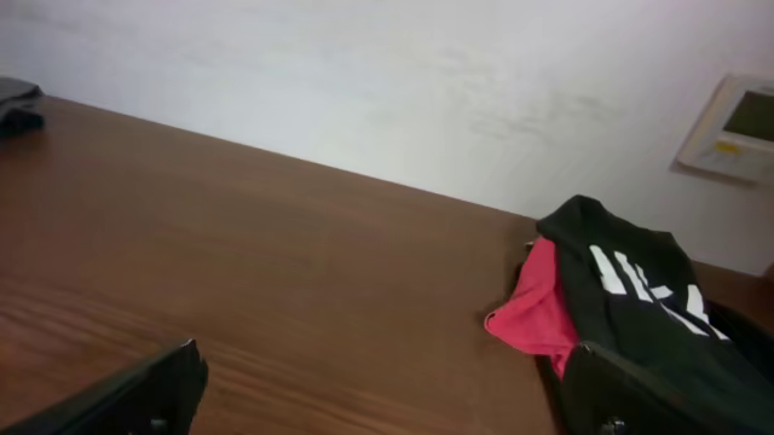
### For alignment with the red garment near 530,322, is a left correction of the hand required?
no

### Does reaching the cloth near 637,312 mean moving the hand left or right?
right

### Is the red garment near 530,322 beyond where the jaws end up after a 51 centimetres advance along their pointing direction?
no

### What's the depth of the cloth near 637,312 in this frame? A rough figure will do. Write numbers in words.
thirty-six centimetres

